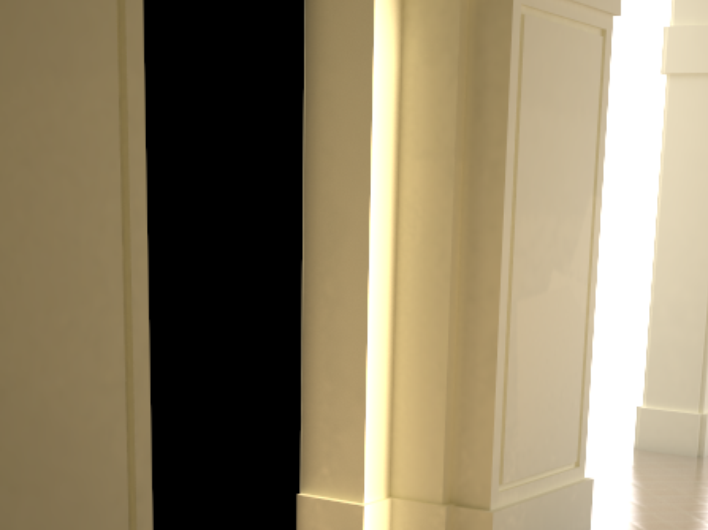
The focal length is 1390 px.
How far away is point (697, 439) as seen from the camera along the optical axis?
13.3 metres

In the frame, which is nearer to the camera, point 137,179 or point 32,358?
point 32,358

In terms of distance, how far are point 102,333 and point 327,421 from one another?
3243 mm

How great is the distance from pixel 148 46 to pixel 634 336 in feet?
65.1

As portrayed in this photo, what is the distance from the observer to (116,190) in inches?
234

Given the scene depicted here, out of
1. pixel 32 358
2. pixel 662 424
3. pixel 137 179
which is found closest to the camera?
pixel 32 358

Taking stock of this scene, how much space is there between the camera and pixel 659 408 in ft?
44.5

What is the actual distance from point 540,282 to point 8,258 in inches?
173

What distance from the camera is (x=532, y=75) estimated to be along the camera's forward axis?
884cm

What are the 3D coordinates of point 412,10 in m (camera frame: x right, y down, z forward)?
(0.37, -1.49, 8.86)

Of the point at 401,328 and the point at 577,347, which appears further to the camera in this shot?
the point at 577,347

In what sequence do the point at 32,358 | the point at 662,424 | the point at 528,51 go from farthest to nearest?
the point at 662,424 > the point at 528,51 > the point at 32,358

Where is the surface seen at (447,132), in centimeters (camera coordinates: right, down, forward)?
(57, -78, 874)

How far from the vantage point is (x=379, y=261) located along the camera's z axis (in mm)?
8811

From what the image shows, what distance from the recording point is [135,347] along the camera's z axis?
19.8ft

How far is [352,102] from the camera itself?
876 cm

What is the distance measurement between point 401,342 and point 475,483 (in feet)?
3.33

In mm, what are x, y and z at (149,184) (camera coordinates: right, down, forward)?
(-1070, -401, 7721)

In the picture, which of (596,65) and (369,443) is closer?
(369,443)

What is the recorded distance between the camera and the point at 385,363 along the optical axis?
892 cm

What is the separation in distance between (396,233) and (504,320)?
878 millimetres

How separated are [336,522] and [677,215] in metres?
5.99

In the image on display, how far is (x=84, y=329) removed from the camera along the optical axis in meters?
5.81
